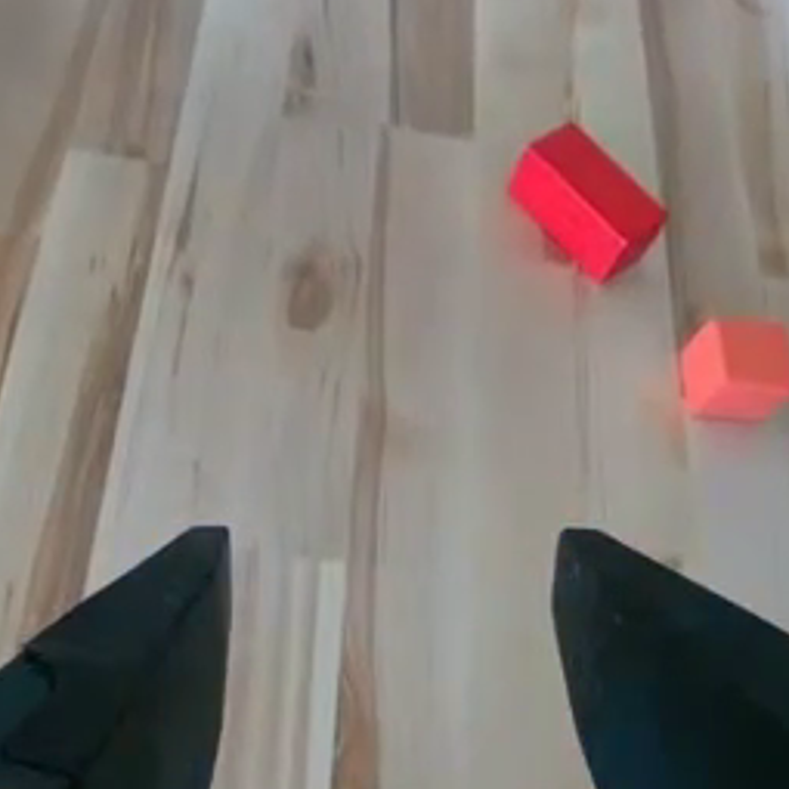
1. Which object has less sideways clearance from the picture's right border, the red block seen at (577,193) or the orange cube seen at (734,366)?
the orange cube
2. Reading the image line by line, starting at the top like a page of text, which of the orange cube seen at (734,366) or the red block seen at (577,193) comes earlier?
the red block
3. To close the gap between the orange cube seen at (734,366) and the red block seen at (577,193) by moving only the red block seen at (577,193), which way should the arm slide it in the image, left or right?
right
